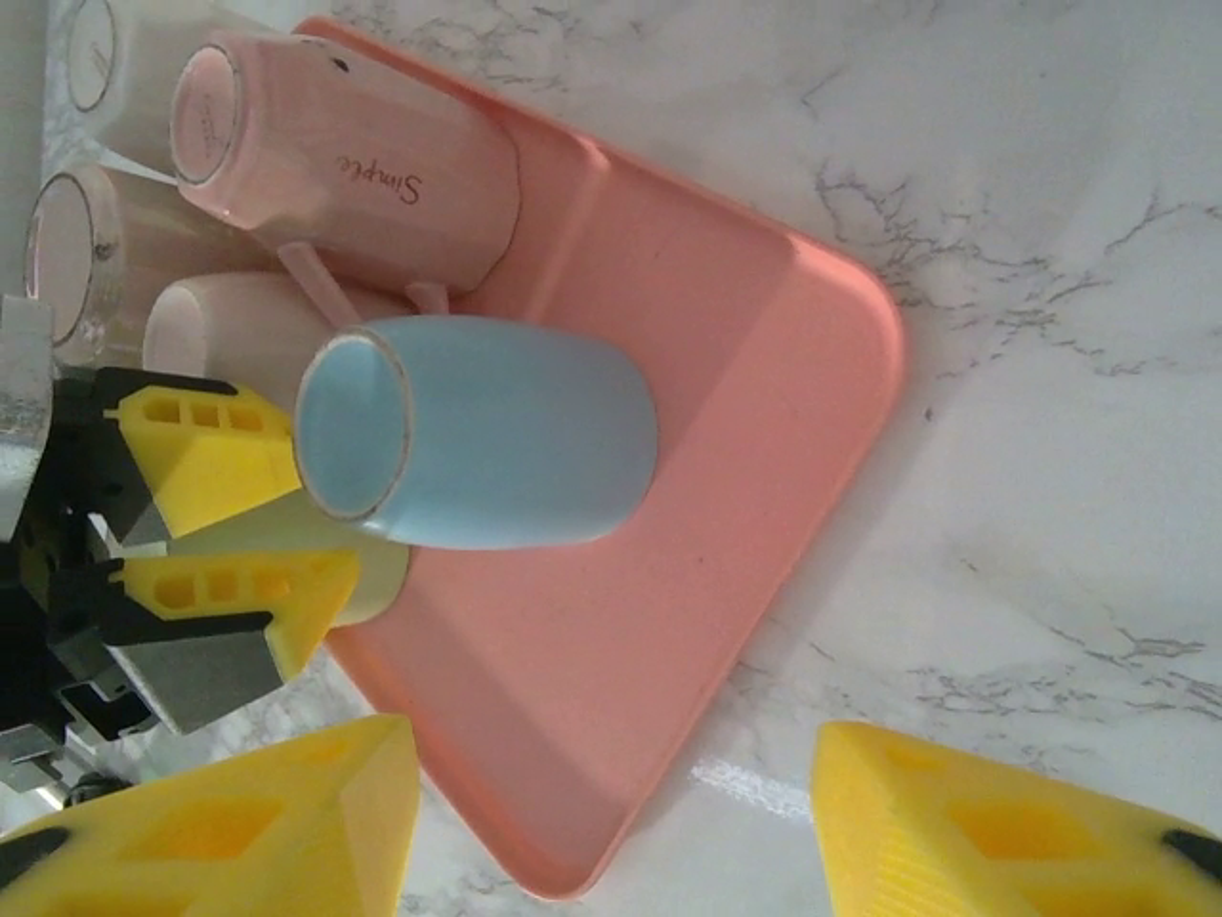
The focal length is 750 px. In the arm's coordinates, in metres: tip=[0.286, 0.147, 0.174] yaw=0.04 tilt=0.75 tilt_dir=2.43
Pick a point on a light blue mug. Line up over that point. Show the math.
Light blue mug: at (451, 430)
Spot straight below the gripper: (922, 609)
Error right in the image ≈ -0.101 m
Error up in the image ≈ 0.052 m
Image right, in the arm's axes = (cos(yaw), sin(yaw)) = (cos(0.04), sin(0.04)) = (0.999, 0.040)
Image up, in the arm's axes = (-sin(yaw), cos(yaw)) = (-0.040, 0.999)
Move = error right × image right + error up × image up = -0.101 × (0.999, 0.040) + 0.052 × (-0.040, 0.999) = (-0.103, 0.048) m
Goal = tip + move = (0.286, 0.147) + (-0.103, 0.048) = (0.183, 0.195) m
Distance to move = √((-0.103)² + 0.048²) = 0.114 m
Lined up already (within 0.02 m)? 0.114 ≥ 0.02, so no
